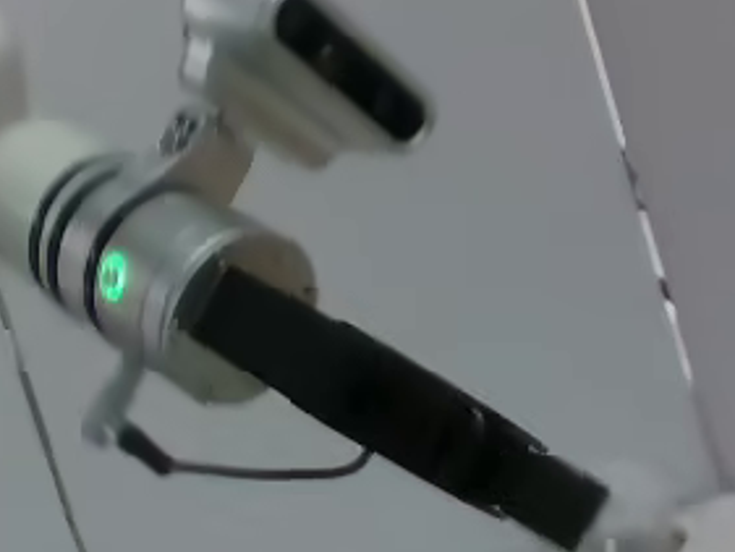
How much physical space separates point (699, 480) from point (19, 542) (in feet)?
1.432

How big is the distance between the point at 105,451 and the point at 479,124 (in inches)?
12.02

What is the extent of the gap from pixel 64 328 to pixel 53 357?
0.059 feet

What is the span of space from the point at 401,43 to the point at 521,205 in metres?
0.126

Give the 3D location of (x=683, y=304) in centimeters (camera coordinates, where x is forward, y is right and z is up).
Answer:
(102.8, 19.9, -1.9)

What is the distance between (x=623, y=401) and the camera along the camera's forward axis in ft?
3.361

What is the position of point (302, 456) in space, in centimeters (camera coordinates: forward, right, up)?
(95.9, -3.9, -11.0)

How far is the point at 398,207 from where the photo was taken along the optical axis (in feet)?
3.203

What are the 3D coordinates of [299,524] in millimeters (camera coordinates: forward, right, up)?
(959, -41, -151)

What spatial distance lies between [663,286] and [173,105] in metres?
0.336

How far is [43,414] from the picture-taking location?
3.000 ft

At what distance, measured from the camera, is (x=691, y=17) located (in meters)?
0.927

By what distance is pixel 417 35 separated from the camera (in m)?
0.978

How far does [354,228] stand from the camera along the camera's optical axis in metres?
0.968

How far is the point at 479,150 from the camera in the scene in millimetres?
992

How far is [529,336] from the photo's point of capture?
1.004 m

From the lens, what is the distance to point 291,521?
3.140ft

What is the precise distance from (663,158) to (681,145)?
0.023m
